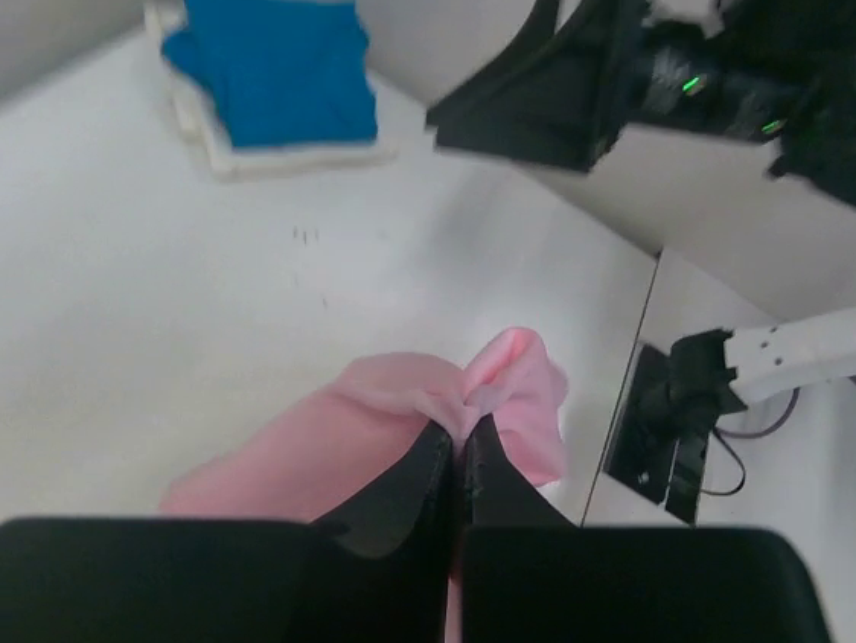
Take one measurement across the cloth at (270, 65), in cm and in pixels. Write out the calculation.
True size ≈ 19.9 cm
Endpoints: (172, 65), (363, 65)
Size in the image = 363 - 172 = 191 px
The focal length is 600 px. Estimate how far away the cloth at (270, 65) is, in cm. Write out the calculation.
Depth = focal length * true size / size in the image = 600 * 19.9 / 191 = 62.5 cm
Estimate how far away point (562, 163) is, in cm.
30.9
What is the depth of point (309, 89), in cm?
64.8
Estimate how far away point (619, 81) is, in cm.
28.4
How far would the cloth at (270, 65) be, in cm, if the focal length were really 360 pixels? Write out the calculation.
Depth = focal length * true size / size in the image = 360 * 19.9 / 191 = 37.5 cm
